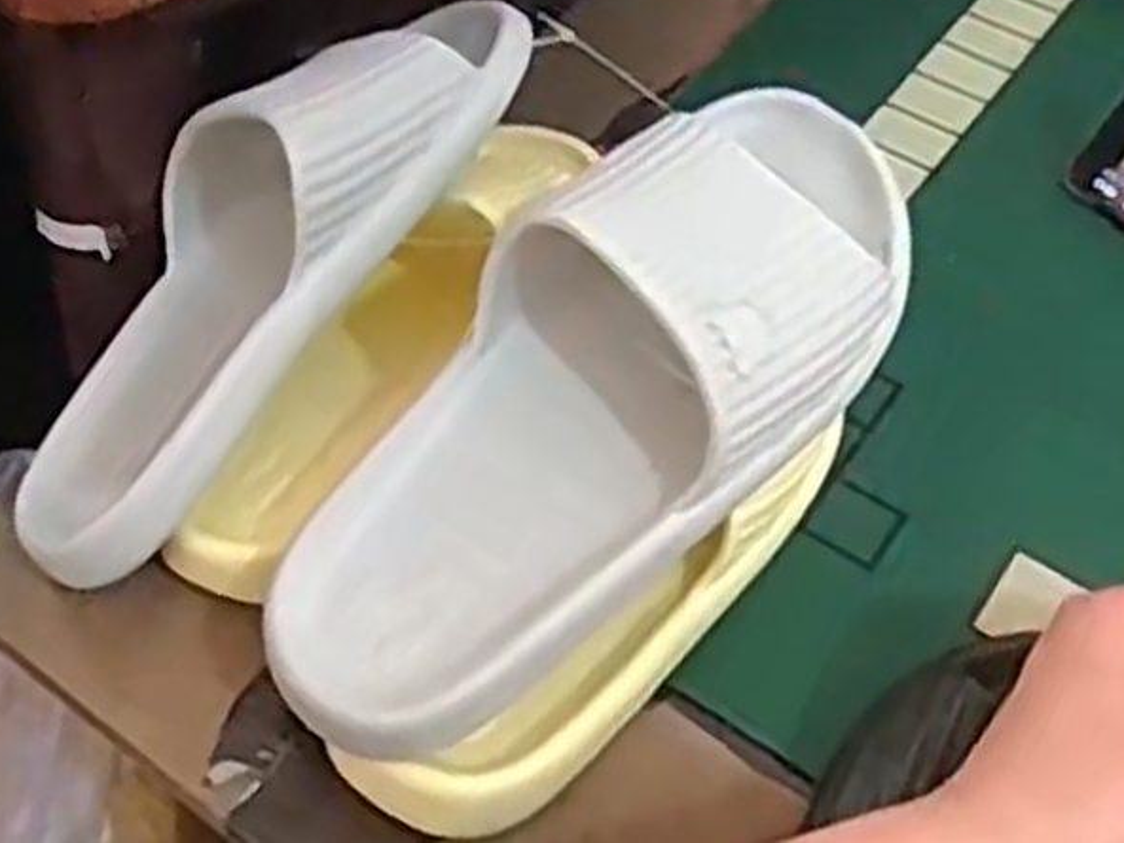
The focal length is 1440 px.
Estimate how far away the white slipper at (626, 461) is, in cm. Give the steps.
Edge pixels: (272, 679), (869, 142)
True size parallel to the image plane ~ 25.0 cm
Apparent size = sqrt((869 - 272)**2 + (679 - 142)**2) = 803 px
Depth = focal length * true size / apparent size = 1440 * 25.0 / 803 = 44.8 cm
